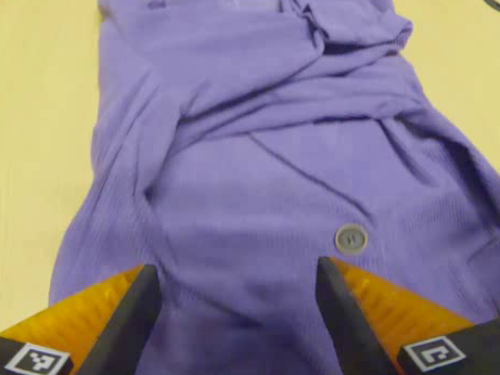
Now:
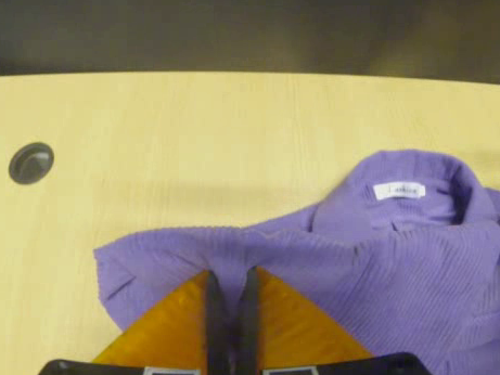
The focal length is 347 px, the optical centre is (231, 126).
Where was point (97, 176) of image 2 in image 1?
out of view
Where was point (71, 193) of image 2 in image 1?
[7, 10]
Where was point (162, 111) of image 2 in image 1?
out of view
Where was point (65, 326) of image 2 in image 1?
out of view
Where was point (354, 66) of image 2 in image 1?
out of view
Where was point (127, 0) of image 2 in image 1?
out of view
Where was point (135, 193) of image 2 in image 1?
[50, 1]
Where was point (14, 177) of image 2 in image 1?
out of view
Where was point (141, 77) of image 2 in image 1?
out of view
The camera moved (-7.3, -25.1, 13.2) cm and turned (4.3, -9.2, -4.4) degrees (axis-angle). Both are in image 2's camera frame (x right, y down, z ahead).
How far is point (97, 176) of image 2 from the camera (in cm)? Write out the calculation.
In image 1: out of view, so can't triangulate
Estimated depth ≈ 33.0 cm
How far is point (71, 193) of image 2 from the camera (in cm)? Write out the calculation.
In image 1: (7, 10)
Lens distortion: too large to triangulate
Estimated depth ≈ 31.6 cm
